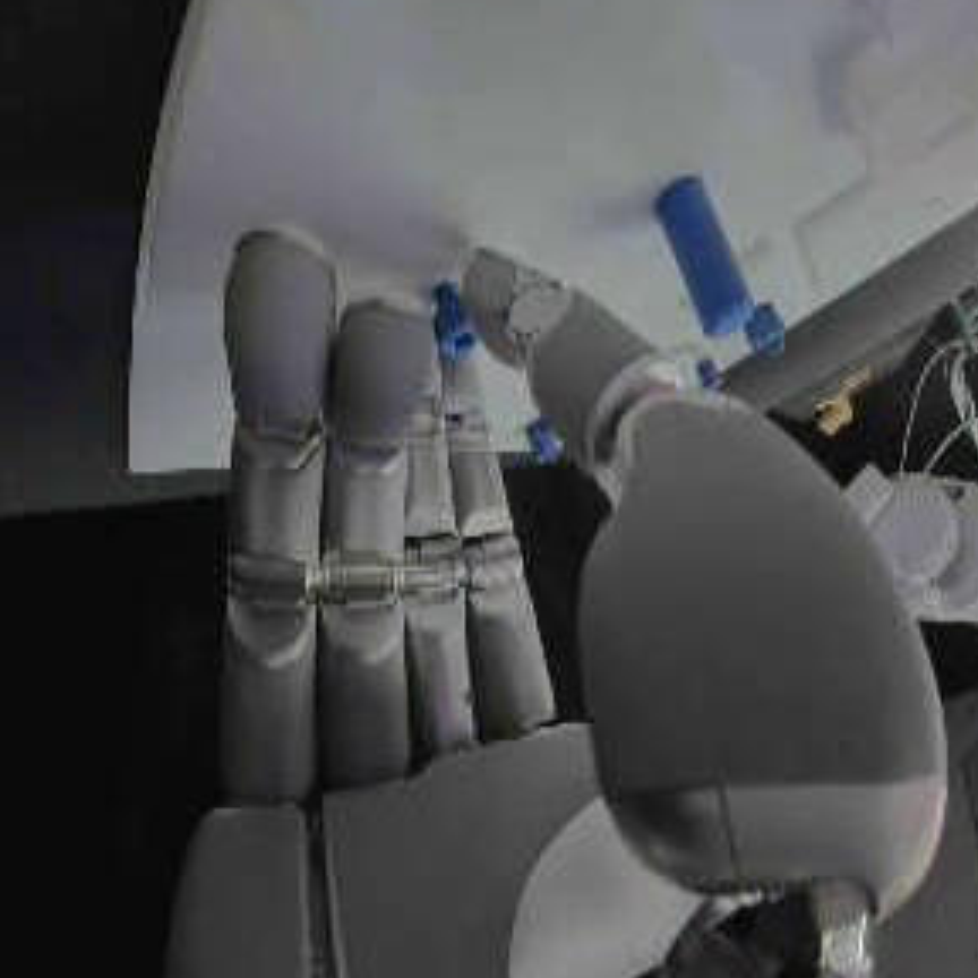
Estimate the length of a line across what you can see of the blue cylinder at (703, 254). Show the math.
Physical span ≈ 4.0 cm
Edges: (674, 181), (735, 332)
Span in pixels = √((735 - 674)² + (332 - 181)²) = 163 px
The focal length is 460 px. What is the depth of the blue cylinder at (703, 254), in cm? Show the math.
Depth = focal length · physical span / span in pixels = 460 · 4.0 / 163 = 11.3 cm
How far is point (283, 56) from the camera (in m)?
0.060
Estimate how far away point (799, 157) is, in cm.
14.2
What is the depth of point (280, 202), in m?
0.086
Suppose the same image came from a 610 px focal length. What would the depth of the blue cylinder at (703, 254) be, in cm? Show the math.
Depth = focal length · physical span / span in pixels = 610 · 4.0 / 163 = 15.0 cm
